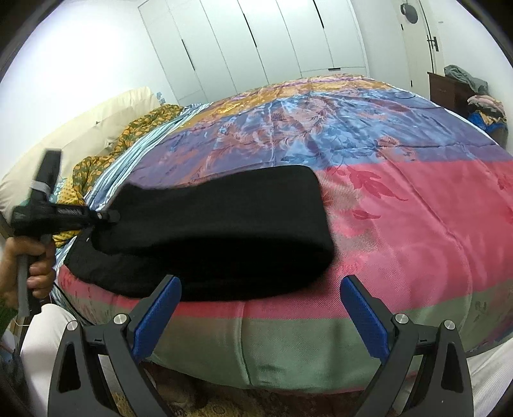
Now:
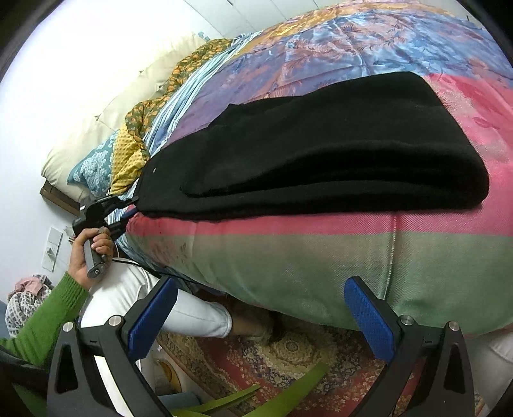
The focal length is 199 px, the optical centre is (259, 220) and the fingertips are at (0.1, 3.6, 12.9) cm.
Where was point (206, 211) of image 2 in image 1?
[119, 285]
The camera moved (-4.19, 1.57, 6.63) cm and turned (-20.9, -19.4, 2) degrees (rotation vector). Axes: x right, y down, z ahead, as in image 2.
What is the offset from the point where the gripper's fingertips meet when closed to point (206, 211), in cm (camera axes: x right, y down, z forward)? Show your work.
Match in image 1: (119, 285)
Lens distortion: too large to triangulate
Estimated depth ~ 22.7 cm
Right of the camera ~ -6.2 cm
Down from the camera ~ -1.0 cm
Offset = (right, down, depth) - fingertips = (-6.2, -1.0, 22.7) - (0.1, 3.6, 12.9) = (-6.3, -4.6, 9.8) cm
Would closing now pinch that exact spot? no
